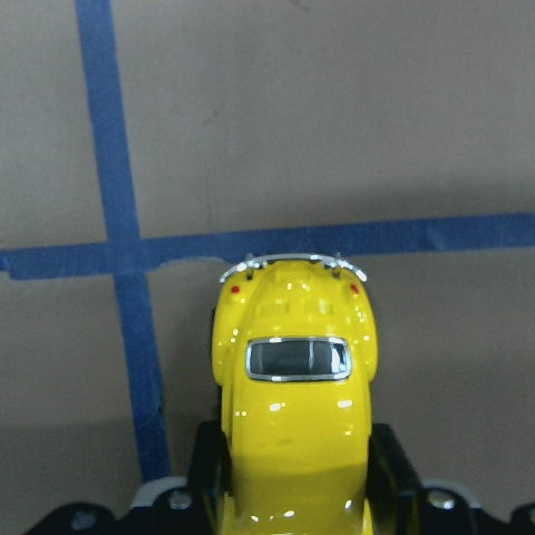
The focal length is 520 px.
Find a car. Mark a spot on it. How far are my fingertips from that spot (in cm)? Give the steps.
Where the fingertips would meet: pixel (292, 454), depth ≈ 16.0 cm
Car: pixel (295, 342), depth ≈ 12.9 cm
Forward = object depth − fingertip depth = 12.9 − 16.0 = -3.1 cm
Right of the fingertips ≈ -0.2 cm
Down from the fingertips ≈ -3.9 cm
Total distance = √(forward² + right² + down²) = √((-3.1)² + (-0.2)² + (-3.9)²) = 5.0 cm
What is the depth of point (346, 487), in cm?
12.5
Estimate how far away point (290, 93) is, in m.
0.149
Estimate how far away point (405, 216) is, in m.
0.155
